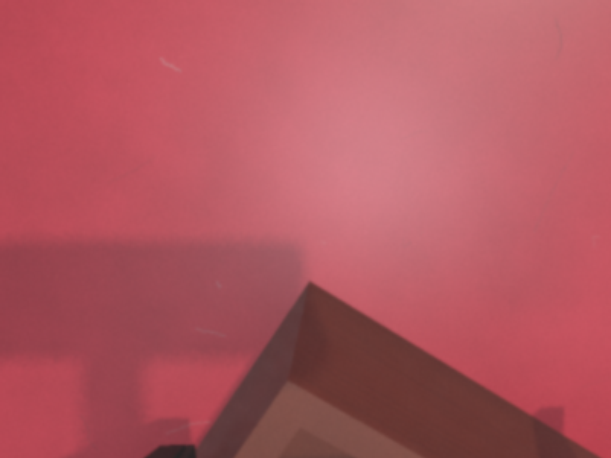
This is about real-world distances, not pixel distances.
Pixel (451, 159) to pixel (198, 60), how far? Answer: ~0.069 m
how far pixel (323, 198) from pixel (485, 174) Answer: ~0.044 m
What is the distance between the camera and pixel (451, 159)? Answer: ~0.182 m
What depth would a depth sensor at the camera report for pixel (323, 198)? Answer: ~0.188 m
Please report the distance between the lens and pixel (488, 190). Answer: ~0.183 m
